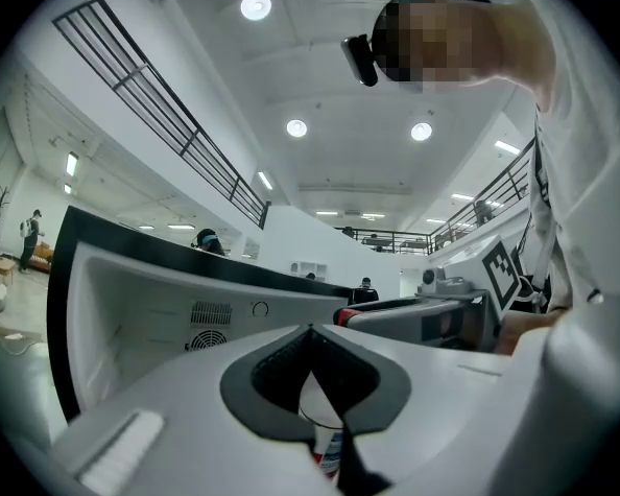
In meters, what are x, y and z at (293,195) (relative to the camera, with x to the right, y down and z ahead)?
(-0.758, -2.452, 7.091)

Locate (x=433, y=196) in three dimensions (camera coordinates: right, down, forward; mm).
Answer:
(5368, -2207, 5585)

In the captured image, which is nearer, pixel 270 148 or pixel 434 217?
pixel 270 148

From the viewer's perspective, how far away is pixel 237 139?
3393mm

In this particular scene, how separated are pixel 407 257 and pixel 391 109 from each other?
4666 millimetres

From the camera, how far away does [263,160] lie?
4616 millimetres

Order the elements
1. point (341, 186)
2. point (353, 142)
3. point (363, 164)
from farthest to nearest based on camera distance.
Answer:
point (341, 186), point (363, 164), point (353, 142)

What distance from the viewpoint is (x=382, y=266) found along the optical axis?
393.2cm

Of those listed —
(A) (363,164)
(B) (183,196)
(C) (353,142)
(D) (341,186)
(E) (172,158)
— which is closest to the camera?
(E) (172,158)

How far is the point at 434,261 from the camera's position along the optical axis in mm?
4576

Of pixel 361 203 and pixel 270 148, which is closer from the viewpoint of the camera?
pixel 270 148

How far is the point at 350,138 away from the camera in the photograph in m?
4.30

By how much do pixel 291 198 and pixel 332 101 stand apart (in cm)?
430.1

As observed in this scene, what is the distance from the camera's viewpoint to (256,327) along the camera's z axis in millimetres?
365

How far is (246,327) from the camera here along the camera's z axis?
346 mm

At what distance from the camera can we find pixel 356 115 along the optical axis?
355.2 centimetres

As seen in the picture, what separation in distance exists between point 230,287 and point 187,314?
223 mm

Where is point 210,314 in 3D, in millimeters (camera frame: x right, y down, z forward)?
(-214, 145, 288)

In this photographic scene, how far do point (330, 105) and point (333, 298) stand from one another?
5150 millimetres

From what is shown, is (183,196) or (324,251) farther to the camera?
(324,251)

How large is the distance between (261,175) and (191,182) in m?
3.61

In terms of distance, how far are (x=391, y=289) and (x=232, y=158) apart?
524.7cm

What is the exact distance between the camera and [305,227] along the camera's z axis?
4.57 m
